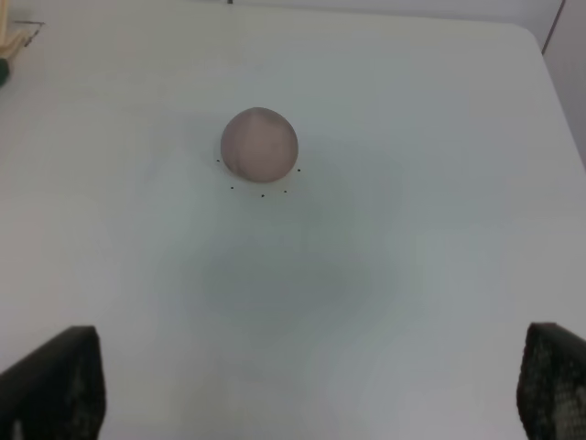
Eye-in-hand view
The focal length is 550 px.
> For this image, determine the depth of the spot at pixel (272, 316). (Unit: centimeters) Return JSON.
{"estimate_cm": 41.4}
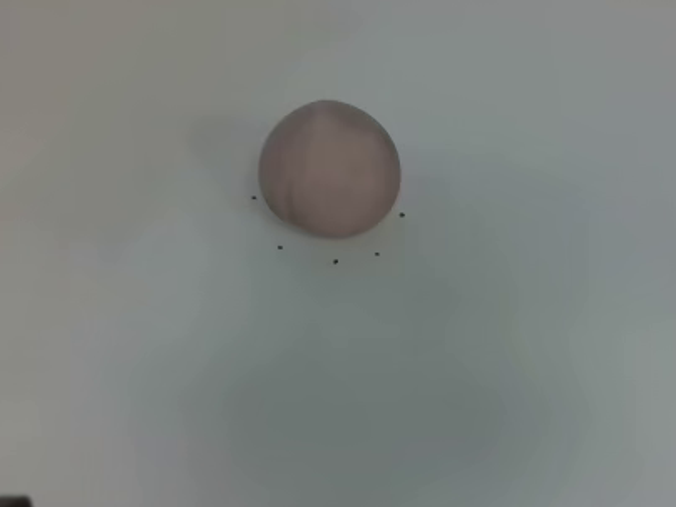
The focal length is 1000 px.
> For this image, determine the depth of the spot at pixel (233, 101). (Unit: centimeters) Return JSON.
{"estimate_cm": 58.3}
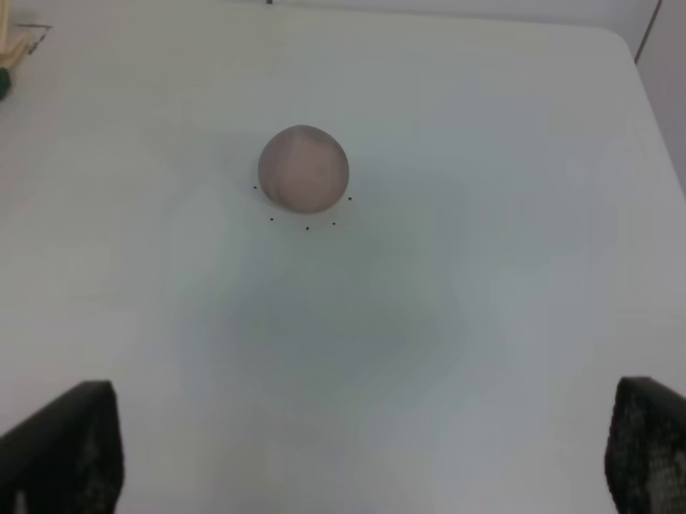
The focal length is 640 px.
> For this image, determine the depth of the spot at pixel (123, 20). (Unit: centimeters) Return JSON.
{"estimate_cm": 68.8}
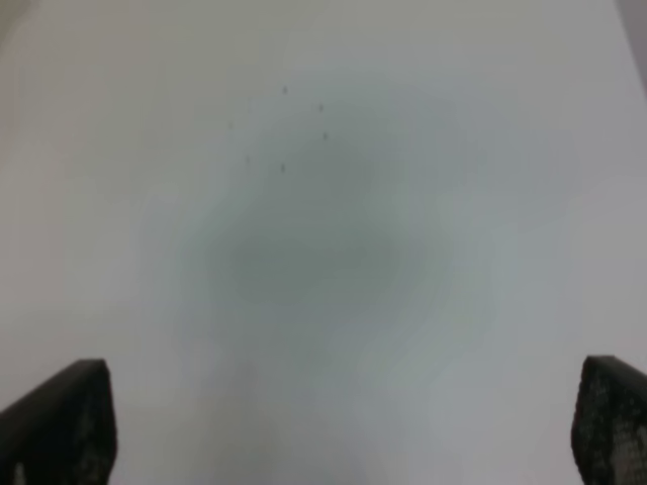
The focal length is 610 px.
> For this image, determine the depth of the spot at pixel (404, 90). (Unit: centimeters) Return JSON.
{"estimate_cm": 49.2}
